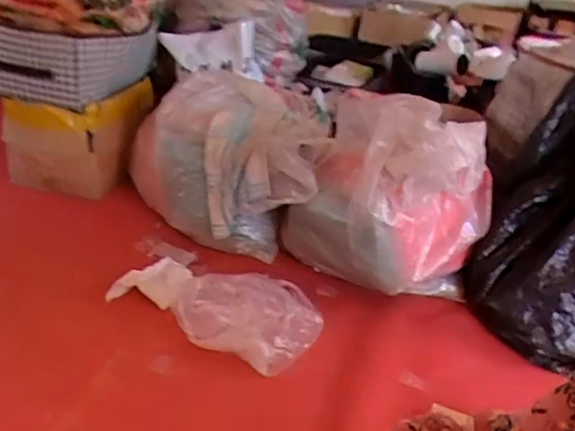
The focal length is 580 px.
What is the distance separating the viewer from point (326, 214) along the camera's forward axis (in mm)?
1226

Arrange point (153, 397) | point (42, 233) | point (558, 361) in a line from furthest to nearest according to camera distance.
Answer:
point (42, 233) → point (558, 361) → point (153, 397)

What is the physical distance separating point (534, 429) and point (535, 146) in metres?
1.42

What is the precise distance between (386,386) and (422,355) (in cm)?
11.2

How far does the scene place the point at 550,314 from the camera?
116.8cm

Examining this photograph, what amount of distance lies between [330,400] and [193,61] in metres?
0.96

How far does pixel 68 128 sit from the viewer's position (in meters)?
1.53

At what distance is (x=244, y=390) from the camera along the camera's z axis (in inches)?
41.00

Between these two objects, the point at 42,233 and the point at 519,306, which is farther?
the point at 42,233

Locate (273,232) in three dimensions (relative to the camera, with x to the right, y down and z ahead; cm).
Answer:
(-3.4, 4.2, 141.9)

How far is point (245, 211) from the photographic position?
1332mm

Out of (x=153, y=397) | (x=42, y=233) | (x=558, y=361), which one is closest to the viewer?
(x=153, y=397)

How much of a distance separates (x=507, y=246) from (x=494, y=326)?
207mm

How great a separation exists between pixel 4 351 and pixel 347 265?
2.269 feet

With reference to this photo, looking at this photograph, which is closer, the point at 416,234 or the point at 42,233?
the point at 416,234

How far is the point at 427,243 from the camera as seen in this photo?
125.4cm

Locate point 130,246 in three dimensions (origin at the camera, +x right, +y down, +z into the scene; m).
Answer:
(-0.372, 0.073, 1.404)

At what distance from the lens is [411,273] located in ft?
4.09

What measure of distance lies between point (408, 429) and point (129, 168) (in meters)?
1.19

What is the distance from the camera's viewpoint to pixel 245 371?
1058 millimetres

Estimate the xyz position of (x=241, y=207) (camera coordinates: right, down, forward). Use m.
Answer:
(-0.103, -0.019, 1.317)

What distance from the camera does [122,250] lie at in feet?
4.61

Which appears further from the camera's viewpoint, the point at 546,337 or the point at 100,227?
the point at 100,227
